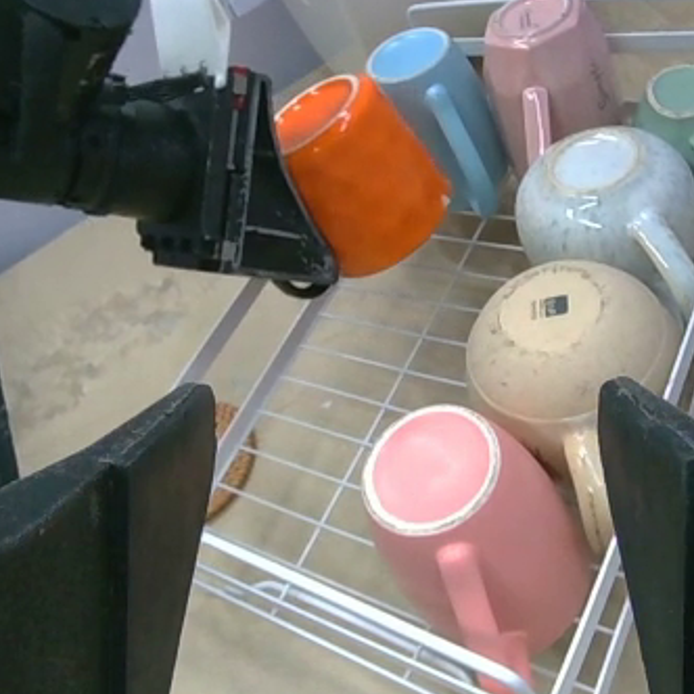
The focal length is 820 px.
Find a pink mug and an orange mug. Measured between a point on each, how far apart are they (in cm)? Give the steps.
Pink mug: pixel (548, 70), depth ≈ 48.0 cm
Orange mug: pixel (377, 191), depth ≈ 44.2 cm
Offset in the image plane ≈ 12.5 cm
Depth offset = 48.0 - 44.2 = 3.8 cm
Straight-line distance = sqrt(offset in the image plane^2 + depth offset^2) = sqrt(12.5^2 + 3.8^2) = 13.1 cm
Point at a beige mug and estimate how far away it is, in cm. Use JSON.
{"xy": [575, 325], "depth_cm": 35.4}
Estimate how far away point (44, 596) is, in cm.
8.1
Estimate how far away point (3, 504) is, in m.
0.090
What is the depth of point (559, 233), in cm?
41.8
